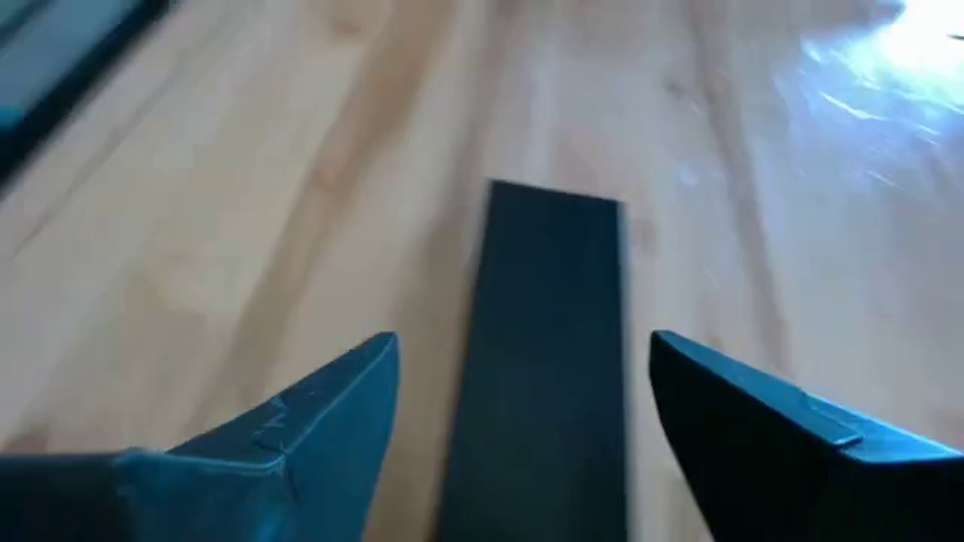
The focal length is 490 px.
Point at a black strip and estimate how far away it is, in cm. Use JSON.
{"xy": [533, 490], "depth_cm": 12.9}
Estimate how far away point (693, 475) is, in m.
0.087
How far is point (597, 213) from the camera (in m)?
0.181
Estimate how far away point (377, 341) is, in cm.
9.8
